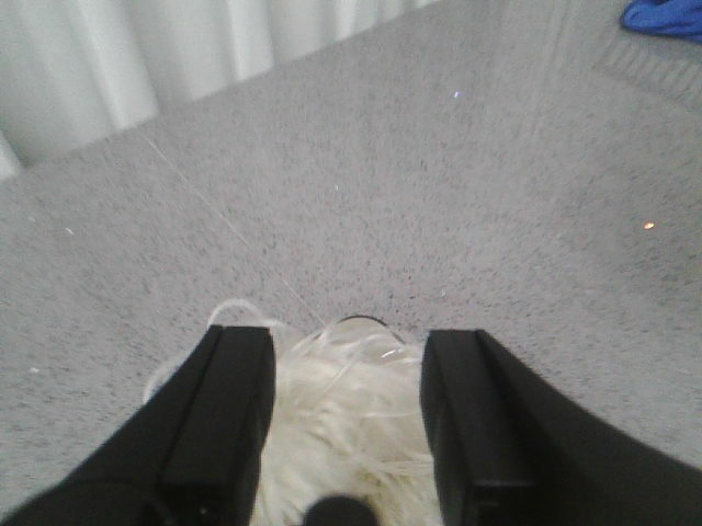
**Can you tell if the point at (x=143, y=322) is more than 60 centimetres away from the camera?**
no

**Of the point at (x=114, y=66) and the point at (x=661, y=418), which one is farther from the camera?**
the point at (x=114, y=66)

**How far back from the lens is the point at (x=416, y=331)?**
34.8 centimetres

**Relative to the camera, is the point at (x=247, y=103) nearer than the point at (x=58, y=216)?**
no

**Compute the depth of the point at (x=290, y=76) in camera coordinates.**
56.9 centimetres

